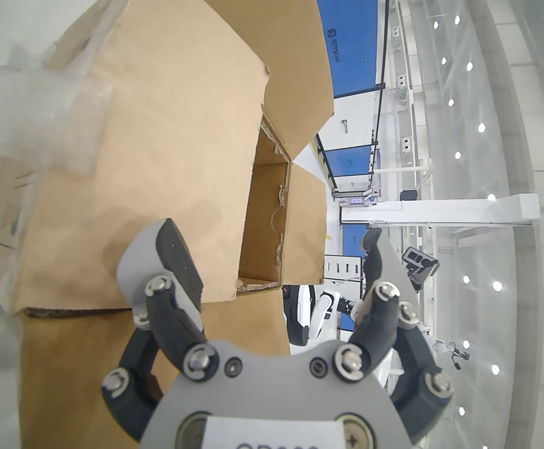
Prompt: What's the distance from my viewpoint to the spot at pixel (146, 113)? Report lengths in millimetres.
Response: 122

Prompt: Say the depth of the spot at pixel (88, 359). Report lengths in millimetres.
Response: 96

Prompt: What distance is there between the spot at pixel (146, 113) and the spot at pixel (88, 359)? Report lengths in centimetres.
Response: 14.1

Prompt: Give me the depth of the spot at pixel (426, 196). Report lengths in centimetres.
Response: 579.5

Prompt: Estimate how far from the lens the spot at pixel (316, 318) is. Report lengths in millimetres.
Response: 2171

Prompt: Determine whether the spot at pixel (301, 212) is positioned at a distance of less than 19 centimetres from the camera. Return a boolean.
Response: false

